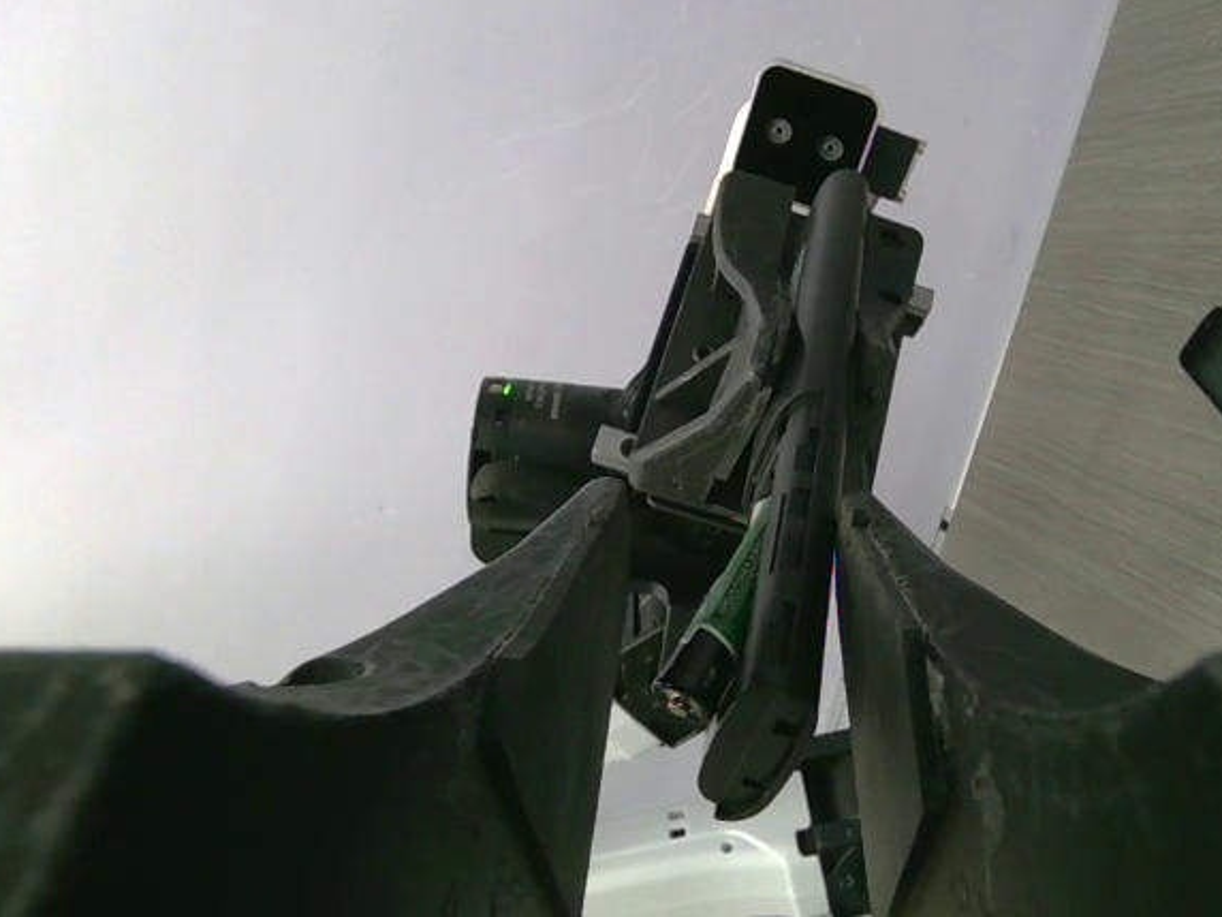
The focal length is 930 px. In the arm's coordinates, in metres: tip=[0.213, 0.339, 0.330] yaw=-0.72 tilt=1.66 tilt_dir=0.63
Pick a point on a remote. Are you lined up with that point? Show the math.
Remote: pixel (817, 428)
Spot straight below the gripper: (762, 521)
Gap right in the picture ≈ 0.008 m
Gap up in the picture ≈ 0.018 m
Picture right, in the arm's axes = (cos(yaw), sin(yaw)) = (cos(-0.72), sin(-0.72)) = (0.752, -0.659)
Picture up, in the arm's axes = (-sin(yaw), cos(yaw)) = (0.659, 0.752)
Move = gap right × picture right + gap up × picture up = 0.008 × (0.752, -0.659) + 0.018 × (0.659, 0.752) = (0.018, 0.008) m
Goal = tip + move = (0.213, 0.339) + (0.018, 0.008) = (0.231, 0.347) m
Distance to move = √(0.018² + 0.008²) = 0.01970 m
Lined up (within 0.02 m)? 0.01970 < 0.02, so yes
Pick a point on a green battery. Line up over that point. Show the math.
Green battery: pixel (746, 584)
Spot straight below the gripper: (762, 521)
Gap right in the picture ≈ -0.002 m
Gap up in the picture ≈ -0.013 m
Picture right, in the arm's axes = (cos(yaw), sin(yaw)) = (cos(-0.72), sin(-0.72)) = (0.752, -0.659)
Picture up, in the arm's axes = (-sin(yaw), cos(yaw)) = (0.659, 0.752)
Move = gap right × picture right + gap up × picture up = -0.002 × (0.752, -0.659) + (-0.013) × (0.659, 0.752) = (-0.010, -0.008) m
Goal = tip + move = (0.213, 0.339) + (-0.010, -0.008) = (0.203, 0.331) m
Distance to move = √((-0.010)² + (-0.008)²) = 0.013 m
Lined up before the move (within 0.02 m)? 0.013 < 0.02, so yes
